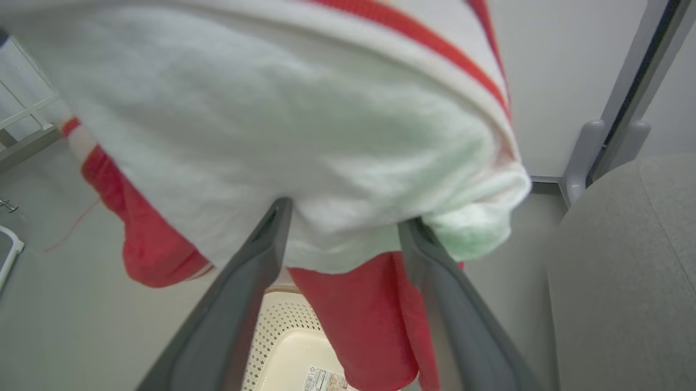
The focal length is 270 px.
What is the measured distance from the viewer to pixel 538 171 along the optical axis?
0.652 m

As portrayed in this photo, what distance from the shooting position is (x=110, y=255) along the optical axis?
85.7cm

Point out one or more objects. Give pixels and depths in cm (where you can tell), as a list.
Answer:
- hanging fabric [305, 136]
- paper label [326, 378]: 48.2 cm

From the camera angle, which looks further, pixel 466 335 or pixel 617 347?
pixel 617 347

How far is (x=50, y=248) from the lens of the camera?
3.080ft

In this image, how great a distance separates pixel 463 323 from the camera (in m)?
0.061

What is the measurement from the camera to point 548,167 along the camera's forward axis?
0.635 metres

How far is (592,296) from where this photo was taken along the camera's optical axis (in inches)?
11.69

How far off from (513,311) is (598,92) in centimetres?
46.3

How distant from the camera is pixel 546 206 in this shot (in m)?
0.683

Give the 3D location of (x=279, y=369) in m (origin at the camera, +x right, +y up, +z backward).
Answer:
(-0.130, -0.341, -0.507)

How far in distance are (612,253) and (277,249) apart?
38.1 cm

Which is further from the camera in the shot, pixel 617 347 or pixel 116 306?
pixel 116 306

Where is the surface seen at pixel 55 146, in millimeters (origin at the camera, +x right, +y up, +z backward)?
(-2033, 327, -1749)

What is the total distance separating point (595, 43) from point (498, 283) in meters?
0.489

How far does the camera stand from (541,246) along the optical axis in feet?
1.988

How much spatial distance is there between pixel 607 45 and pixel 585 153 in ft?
0.764

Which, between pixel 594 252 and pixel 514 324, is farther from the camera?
pixel 514 324
